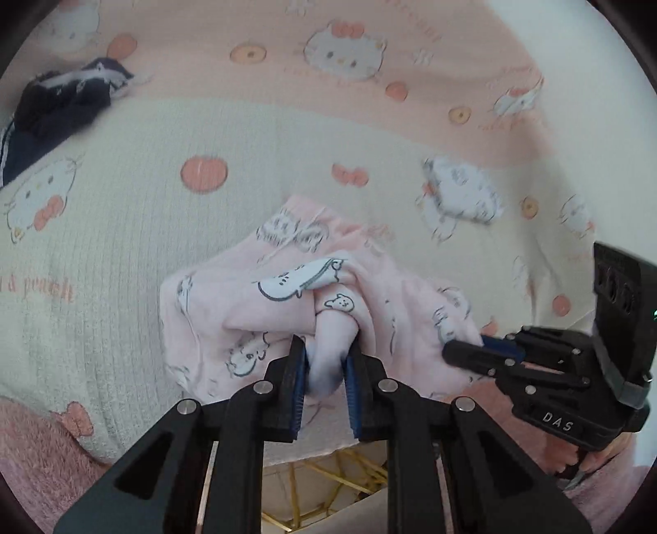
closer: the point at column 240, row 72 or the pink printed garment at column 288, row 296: The pink printed garment at column 288, row 296
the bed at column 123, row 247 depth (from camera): 194 millimetres
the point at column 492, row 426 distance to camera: 52 millimetres
